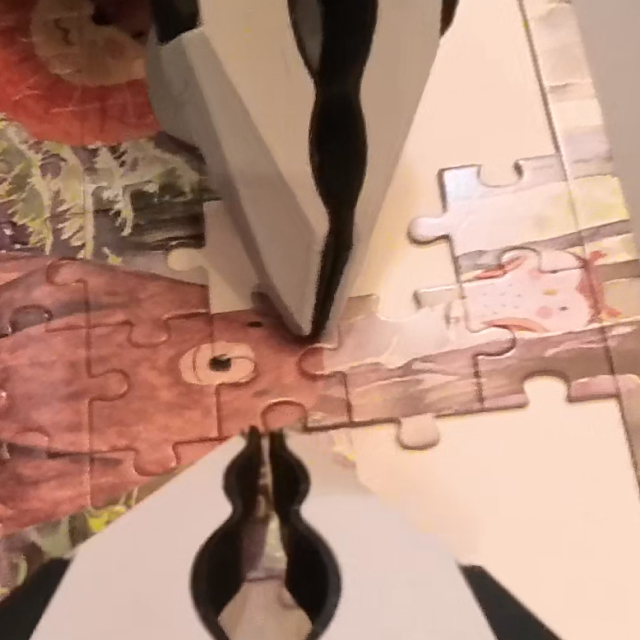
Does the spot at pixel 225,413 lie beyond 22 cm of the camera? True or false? false
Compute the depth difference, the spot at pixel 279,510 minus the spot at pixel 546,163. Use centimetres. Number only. -6.9
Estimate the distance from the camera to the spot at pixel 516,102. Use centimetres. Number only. 20.4
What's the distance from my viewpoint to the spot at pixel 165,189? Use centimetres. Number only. 19.1
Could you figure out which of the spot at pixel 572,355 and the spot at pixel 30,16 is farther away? spot at pixel 30,16
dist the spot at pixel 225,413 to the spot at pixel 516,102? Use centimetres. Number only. 11.6
